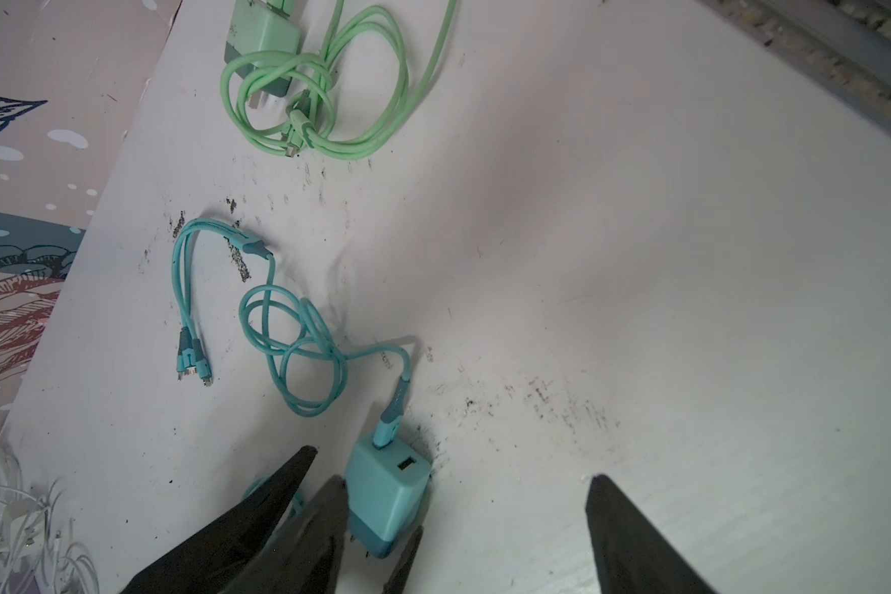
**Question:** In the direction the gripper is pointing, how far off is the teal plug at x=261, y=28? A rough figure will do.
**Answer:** 20 cm

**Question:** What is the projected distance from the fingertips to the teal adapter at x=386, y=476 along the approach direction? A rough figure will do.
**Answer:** 5 cm

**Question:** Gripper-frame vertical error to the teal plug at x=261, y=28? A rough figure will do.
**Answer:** 13 cm up

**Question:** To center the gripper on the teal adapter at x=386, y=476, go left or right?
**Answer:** Left

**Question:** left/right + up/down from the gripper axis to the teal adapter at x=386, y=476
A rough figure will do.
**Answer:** 4 cm left, 7 cm down

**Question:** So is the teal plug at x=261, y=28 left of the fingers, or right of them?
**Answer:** Left

